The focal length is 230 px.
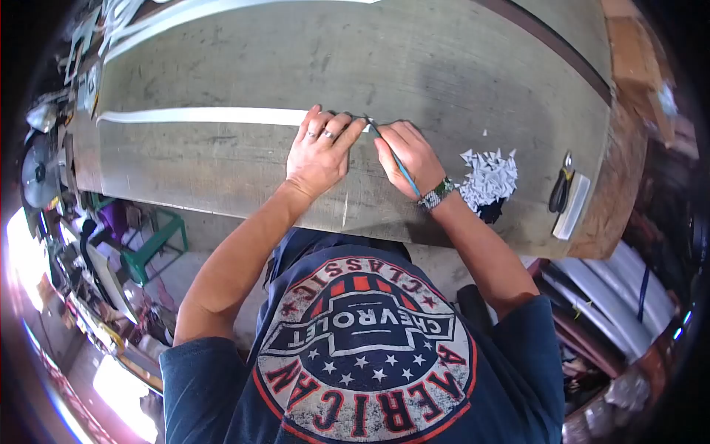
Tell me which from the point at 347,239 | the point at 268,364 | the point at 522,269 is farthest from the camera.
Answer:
the point at 347,239

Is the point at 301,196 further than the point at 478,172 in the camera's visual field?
No

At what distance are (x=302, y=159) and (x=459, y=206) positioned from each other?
9.59 inches

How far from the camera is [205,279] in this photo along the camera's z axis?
8.37 inches

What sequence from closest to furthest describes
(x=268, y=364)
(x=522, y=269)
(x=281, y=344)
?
1. (x=268, y=364)
2. (x=281, y=344)
3. (x=522, y=269)

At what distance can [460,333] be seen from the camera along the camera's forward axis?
8.82 inches

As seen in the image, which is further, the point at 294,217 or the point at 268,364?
the point at 294,217

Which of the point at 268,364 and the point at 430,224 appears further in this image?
the point at 430,224

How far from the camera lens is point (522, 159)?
370mm

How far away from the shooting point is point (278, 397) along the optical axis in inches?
5.59

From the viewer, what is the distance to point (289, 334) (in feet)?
0.697

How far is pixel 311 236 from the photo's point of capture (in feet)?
1.645

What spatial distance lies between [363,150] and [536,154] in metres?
0.370

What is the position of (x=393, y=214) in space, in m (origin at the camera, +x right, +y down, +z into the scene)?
(0.064, -0.009, 0.421)

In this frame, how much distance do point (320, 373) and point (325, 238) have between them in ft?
1.160

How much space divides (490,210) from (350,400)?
1.399 feet

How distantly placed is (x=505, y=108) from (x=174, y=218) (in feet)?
6.262

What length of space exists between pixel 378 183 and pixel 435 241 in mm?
169

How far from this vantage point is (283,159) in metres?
0.371

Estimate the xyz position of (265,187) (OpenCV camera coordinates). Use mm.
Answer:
(-172, -58, 391)

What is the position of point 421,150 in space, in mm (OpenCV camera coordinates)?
(86, -95, 298)

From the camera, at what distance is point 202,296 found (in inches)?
7.96

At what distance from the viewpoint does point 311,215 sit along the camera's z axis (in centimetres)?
41.8
